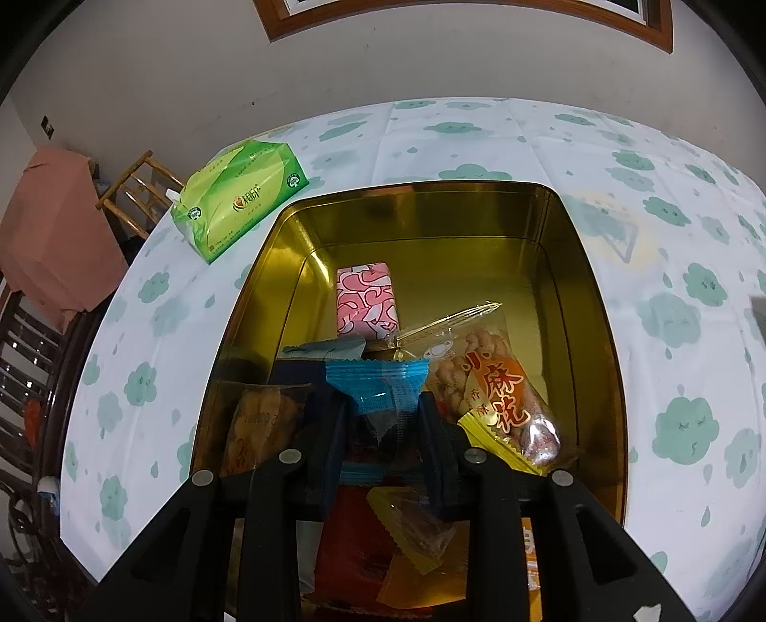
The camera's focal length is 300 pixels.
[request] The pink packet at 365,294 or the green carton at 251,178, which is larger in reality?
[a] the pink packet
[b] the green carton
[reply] [b] the green carton
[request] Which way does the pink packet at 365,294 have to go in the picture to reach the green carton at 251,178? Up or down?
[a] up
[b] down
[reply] [a] up
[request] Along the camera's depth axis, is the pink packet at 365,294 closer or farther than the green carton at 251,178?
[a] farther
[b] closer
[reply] [b] closer
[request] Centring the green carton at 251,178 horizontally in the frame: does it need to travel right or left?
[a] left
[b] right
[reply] [b] right
